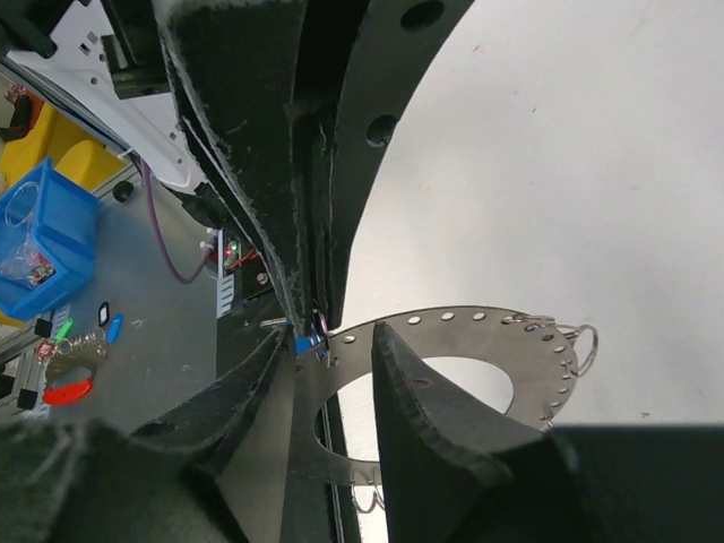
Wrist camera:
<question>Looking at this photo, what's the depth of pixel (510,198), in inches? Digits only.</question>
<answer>18.4</answer>
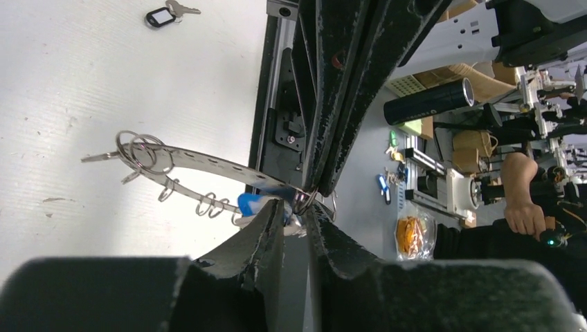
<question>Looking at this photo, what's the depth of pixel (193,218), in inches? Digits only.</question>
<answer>16.2</answer>
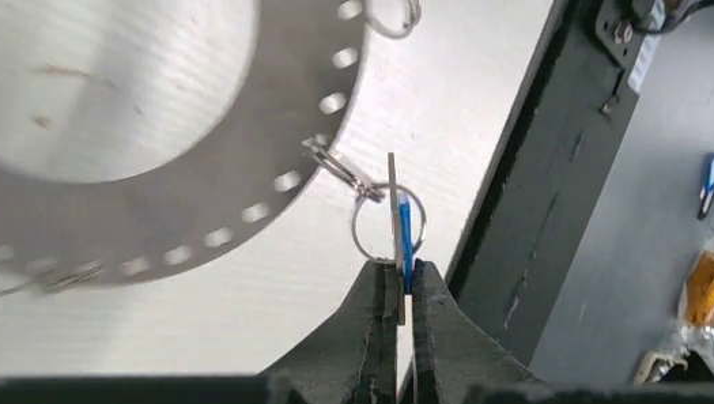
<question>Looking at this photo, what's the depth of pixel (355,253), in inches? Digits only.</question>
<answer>11.9</answer>
